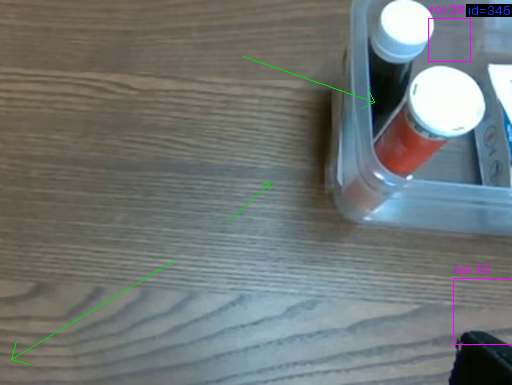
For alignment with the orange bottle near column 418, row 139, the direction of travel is right.
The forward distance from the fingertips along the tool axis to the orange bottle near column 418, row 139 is 156 millimeters.
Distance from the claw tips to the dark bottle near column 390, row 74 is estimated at 247 millimeters.
